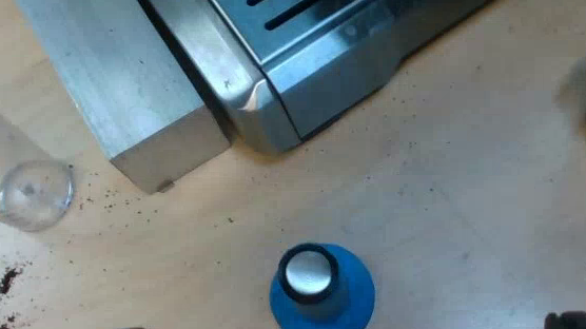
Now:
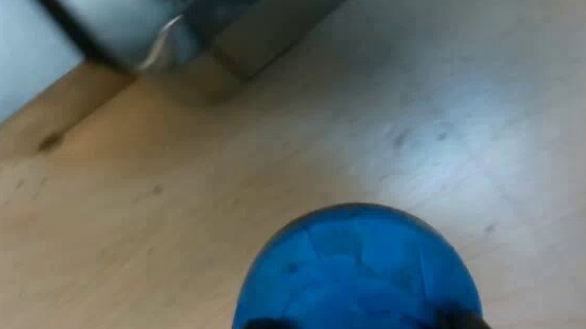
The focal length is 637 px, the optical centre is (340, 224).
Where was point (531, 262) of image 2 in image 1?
[498, 282]
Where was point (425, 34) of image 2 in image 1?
[418, 126]
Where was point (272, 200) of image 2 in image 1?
[307, 229]
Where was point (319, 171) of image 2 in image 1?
[342, 211]
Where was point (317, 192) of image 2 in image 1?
[340, 225]
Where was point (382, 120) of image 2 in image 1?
[387, 179]
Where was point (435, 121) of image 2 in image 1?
[425, 180]
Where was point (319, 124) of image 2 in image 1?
[344, 180]
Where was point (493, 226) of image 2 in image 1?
[468, 254]
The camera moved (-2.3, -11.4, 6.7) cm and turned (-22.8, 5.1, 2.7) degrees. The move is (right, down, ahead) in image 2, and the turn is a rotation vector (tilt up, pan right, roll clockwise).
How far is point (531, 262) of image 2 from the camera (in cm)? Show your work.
Same point in image 1: (498, 282)
Lens distortion: small
Without the rotation = (498, 282) rotated by (22.8, -5.1, -2.7) degrees = (441, 17)
Parallax in y = 17 - 262 = -245 px
Pixels from centre = 17 - 224 = -207 px
Depth = (focal length * move down - pixels from centre * move ahead) / parallax = (637 * (-11.4) - (-207) * 6.7) / (-245) = (-7261.8 - (-1386.9)) / (-245) = -5874.9 / (-245) = 24.0 cm
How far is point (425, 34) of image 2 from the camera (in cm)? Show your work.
Same point in image 1: (418, 126)
Lens distortion: small
Without the rotation = (418, 126) rotated by (22.8, -5.1, -2.7) degrees = (356, -168)
Parallax in y = -168 - 34 = -202 px
Pixels from centre = -168 - 224 = -392 px
Depth = (focal length * move down - pixels from centre * move ahead) / parallax = (637 * (-11.4) - (-392) * 6.7) / (-202) = (-7261.8 - (-2626.4)) / (-202) = -4635.4 / (-202) = 22.9 cm
